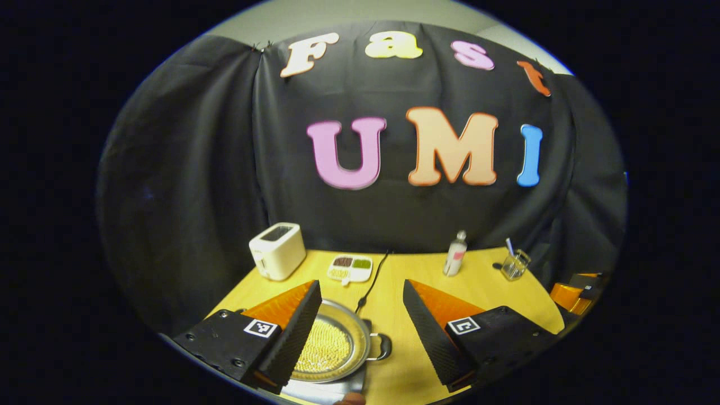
The divided dish @ [349, 268] is less than 30 cm from camera, true? Return a boolean. False
am i right that point [315, 197] is further from camera than point [439, 86]
Return a boolean. True
Report the point-to-point distance between point [315, 197] and the divided dish @ [349, 268]. Give it in cm. 35 cm
Give the depth of point [389, 280] relative to the camera. Give it in cm. 57 cm
Where along the depth axis is point [478, 253], counting from the camera, in cm? 65 cm
Point [328, 289] is how far from the camera, in cm? 53 cm
How far off is point [354, 131] from whoever took this picture, in cm? 59 cm
